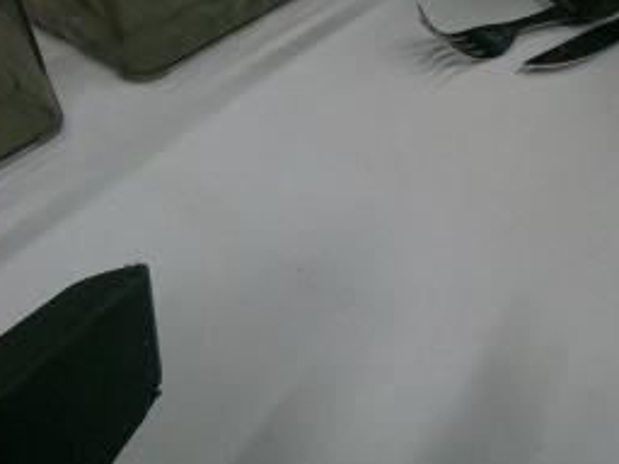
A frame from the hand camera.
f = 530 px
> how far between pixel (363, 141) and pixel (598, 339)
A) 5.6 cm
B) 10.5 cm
B
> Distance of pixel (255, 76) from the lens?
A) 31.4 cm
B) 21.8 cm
B
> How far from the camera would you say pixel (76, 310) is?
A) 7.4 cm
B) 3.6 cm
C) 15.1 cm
A
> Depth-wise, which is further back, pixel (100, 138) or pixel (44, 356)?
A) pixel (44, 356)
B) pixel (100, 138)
B
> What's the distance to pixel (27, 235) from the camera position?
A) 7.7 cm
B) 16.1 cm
B
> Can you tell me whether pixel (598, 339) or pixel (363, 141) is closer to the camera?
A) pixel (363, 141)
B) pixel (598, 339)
B
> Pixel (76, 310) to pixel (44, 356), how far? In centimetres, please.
1.0 cm
